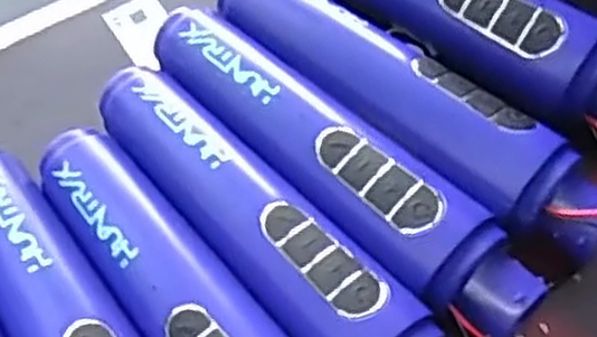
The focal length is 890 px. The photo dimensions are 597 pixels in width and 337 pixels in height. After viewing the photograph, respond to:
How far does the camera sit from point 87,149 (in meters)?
0.32

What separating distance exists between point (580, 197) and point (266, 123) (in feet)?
0.37

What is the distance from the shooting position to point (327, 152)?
311mm

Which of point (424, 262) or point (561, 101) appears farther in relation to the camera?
point (561, 101)

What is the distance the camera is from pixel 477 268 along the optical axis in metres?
0.29

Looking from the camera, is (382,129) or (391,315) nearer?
(391,315)

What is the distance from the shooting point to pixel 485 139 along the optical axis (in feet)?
1.02

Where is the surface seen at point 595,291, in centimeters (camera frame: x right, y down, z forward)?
(10.8, 4.5, 32.0)

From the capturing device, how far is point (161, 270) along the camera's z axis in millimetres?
300

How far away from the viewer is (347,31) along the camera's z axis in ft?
1.12

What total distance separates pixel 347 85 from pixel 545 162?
0.08m

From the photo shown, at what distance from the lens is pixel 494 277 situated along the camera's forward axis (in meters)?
0.29

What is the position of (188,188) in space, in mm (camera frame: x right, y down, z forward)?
(-38, 7, 315)

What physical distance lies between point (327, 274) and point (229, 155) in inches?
2.33

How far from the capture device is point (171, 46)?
34.7cm

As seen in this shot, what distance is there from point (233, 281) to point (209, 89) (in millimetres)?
77

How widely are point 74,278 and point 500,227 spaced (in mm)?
145

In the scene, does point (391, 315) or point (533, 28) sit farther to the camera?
point (533, 28)

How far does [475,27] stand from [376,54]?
4.0 cm

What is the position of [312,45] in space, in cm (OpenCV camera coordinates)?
(0.5, -4.6, 34.3)

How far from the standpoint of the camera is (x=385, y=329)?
279 millimetres
